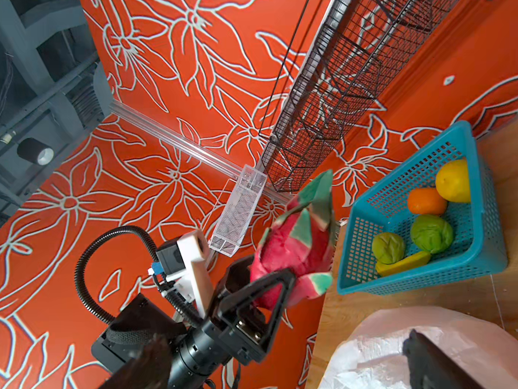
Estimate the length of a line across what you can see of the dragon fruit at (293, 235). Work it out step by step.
Physical span: about 8.0 cm
Opposite edges: (264, 233), (335, 240)
Span in pixels = sqrt((335 - 264)^2 + (240 - 233)^2) = 71 px
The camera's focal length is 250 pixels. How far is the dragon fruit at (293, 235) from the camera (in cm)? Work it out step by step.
Distance = focal length * physical span / span in pixels = 250 * 8.0 / 71 = 28.2 cm
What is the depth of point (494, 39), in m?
0.414
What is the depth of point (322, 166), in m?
0.801
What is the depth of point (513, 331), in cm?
33.1
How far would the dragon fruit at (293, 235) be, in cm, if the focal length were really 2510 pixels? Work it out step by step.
Distance = focal length * physical span / span in pixels = 2510 * 8.0 / 71 = 282.8 cm
